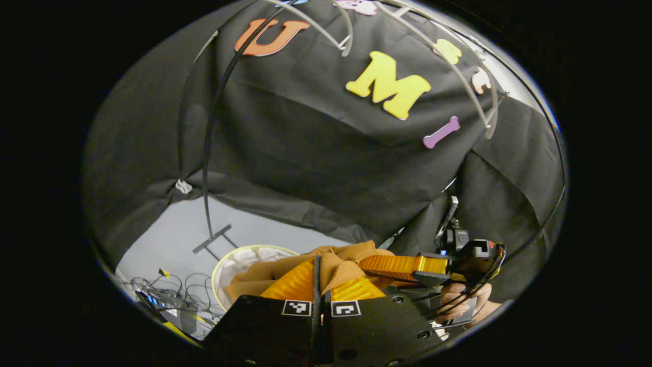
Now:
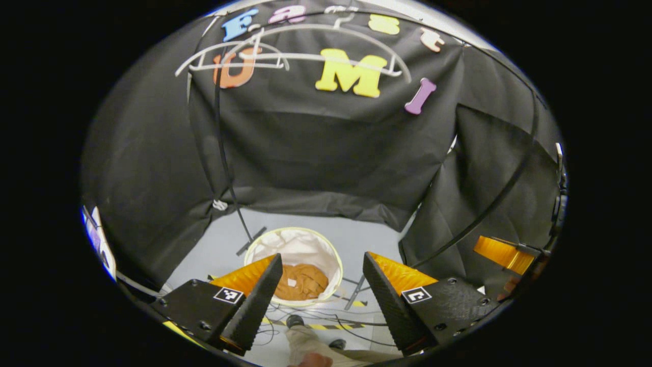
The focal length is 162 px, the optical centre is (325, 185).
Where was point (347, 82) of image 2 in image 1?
[381, 93]
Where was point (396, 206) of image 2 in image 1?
[371, 230]
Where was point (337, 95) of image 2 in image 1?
[364, 103]
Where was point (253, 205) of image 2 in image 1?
[220, 196]
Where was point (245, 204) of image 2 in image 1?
[212, 192]
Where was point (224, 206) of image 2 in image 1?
[188, 189]
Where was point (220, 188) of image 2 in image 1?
[189, 167]
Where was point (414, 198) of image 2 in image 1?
[393, 227]
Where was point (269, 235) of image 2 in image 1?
[244, 249]
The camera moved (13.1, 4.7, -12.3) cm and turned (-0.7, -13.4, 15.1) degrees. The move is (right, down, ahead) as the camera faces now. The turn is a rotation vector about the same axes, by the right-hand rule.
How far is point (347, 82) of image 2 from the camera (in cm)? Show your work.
Same point in image 1: (381, 93)
Lens distortion: too large to triangulate
Estimated depth ~ 60.7 cm
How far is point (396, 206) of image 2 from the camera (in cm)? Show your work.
Same point in image 1: (371, 230)
Lens distortion: too large to triangulate
Estimated depth ~ 110.9 cm
